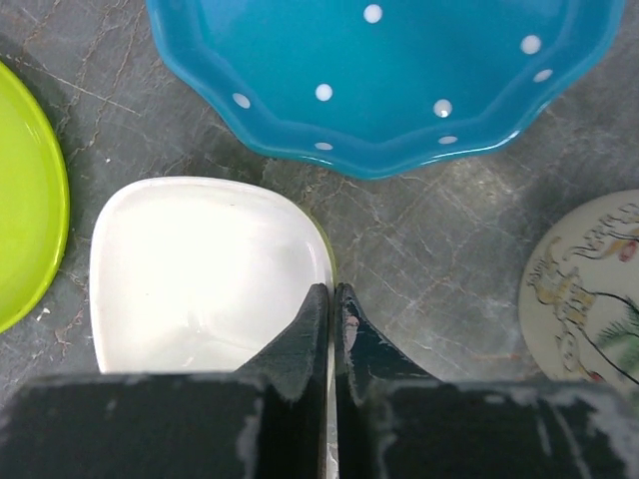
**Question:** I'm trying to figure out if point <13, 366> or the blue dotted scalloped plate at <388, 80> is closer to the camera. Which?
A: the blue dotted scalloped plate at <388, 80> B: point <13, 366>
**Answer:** A

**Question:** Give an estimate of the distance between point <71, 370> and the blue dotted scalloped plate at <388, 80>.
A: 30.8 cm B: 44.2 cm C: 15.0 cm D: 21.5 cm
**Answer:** D

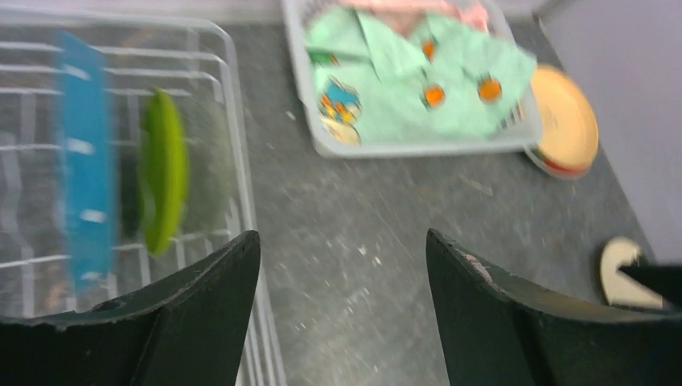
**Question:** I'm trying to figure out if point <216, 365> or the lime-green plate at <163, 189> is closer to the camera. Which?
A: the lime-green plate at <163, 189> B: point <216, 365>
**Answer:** B

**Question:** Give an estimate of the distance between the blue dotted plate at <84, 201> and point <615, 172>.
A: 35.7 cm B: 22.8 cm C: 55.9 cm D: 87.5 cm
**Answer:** D

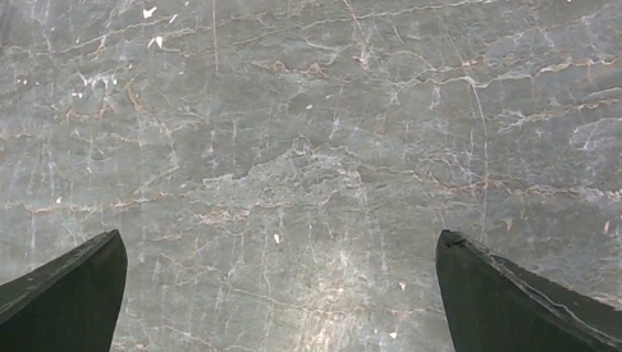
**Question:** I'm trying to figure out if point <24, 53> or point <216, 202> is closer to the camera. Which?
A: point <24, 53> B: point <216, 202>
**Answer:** B

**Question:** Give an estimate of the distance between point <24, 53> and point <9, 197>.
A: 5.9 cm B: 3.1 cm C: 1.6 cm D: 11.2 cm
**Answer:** D

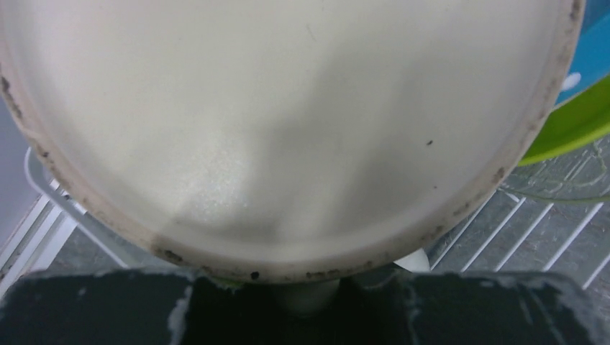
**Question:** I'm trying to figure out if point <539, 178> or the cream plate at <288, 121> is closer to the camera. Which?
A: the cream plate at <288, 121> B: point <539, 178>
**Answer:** A

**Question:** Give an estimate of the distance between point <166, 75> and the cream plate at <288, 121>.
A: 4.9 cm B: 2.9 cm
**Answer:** B

